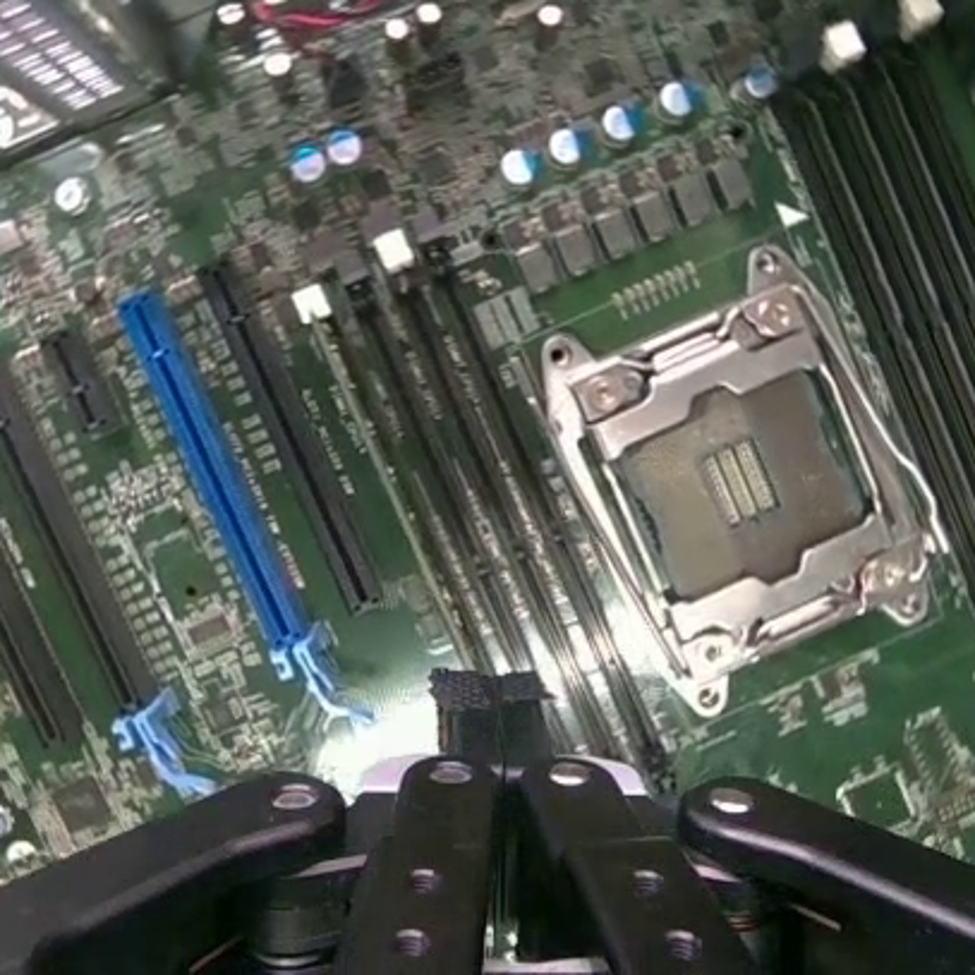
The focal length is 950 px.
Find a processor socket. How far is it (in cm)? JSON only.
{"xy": [748, 489], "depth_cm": 23.3}
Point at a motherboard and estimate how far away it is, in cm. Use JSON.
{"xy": [497, 329], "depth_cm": 23.2}
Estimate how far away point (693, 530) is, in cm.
23.3
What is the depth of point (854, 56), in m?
0.214
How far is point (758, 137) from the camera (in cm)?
23.2
